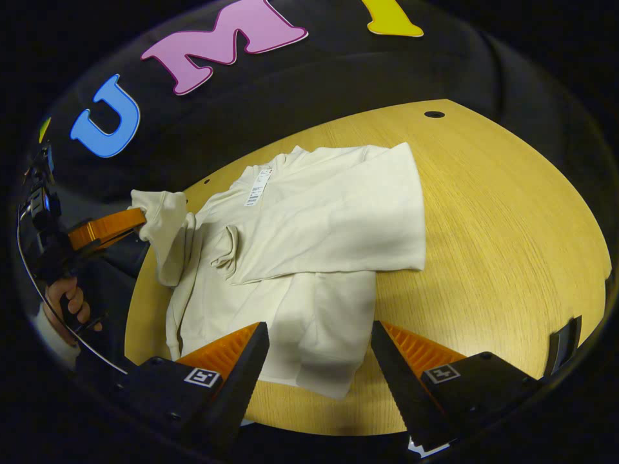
Q1. quick check: the spot at pixel (202, 261) or the spot at pixel (197, 194) closer to cam?
A1. The spot at pixel (202, 261)

Q2. distance camera the spot at pixel (313, 229)
A2. 27.4 cm

Q3. The spot at pixel (343, 101) or the spot at pixel (397, 234), farther from camera?
A3. The spot at pixel (343, 101)

Q4. Estimate the distance from the camera to the spot at pixel (428, 303).
A4. 17.0 cm

Q5. Where along the depth axis is the spot at pixel (265, 159), counting from the camera?
A5. 53.7 cm

Q6. Determine the distance from the spot at pixel (202, 261) to the spot at pixel (397, 234).
A6. 35.6 cm

Q7. What is the true 3D distance from the spot at pixel (265, 159) to the spot at pixel (313, 229)?
A7. 37.0 cm

